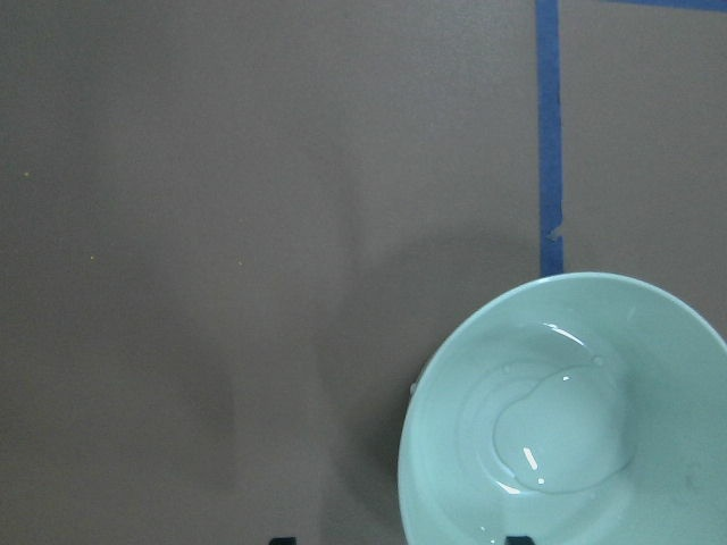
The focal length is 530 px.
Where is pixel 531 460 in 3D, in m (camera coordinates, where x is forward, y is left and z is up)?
(0.206, -0.066, -0.073)

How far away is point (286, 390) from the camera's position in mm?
197

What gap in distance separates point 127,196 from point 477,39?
0.489 ft

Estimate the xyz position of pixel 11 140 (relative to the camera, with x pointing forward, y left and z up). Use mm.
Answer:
(189, 127, 48)

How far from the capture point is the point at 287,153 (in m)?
0.20

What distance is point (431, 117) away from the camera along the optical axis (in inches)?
8.21

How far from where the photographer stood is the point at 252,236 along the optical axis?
198mm

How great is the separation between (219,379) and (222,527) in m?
0.05

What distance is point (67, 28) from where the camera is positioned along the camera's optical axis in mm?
193

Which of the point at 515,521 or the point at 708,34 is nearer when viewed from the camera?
the point at 515,521

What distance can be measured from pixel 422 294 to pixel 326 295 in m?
0.04

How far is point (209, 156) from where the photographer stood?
197 mm

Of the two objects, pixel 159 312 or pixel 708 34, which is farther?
pixel 708 34

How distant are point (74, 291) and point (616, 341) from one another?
0.658 ft

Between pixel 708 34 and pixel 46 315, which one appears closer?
pixel 46 315

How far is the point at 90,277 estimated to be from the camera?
19.0 cm

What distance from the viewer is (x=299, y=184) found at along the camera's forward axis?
20.1cm

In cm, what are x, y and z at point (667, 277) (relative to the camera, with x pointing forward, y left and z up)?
(21.8, -12.6, -0.1)

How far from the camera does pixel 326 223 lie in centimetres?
20.2

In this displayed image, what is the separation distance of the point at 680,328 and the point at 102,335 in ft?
0.66

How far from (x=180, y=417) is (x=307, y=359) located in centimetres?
5.0
